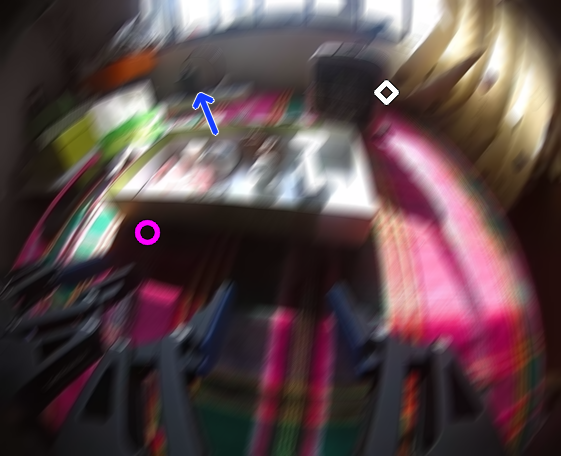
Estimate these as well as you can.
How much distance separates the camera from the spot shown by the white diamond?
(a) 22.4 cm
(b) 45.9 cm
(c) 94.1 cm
(a) 22.4 cm
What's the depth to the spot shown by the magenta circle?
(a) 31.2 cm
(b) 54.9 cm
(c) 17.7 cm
(c) 17.7 cm
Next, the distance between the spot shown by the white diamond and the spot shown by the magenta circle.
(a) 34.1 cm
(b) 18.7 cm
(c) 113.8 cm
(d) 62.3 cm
(a) 34.1 cm
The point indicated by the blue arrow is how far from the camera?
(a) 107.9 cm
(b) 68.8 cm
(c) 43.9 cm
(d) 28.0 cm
(c) 43.9 cm
